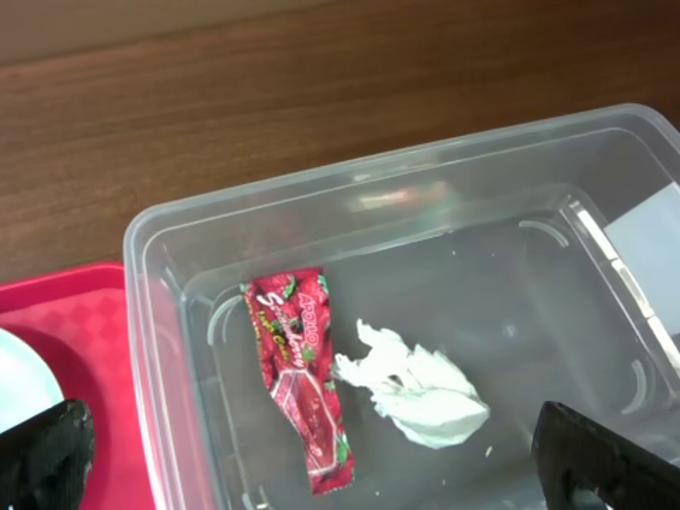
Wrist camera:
Along the gripper's pointing direction, would the wrapper located at column 301, row 371 lie beyond a 300 millimeters advance? Reply YES or NO. NO.
My fingers vs the wrapper located at column 301, row 371: how far apart, left to right in mm? A rough figure will do. Leave out the unit. Count right as positive. -8
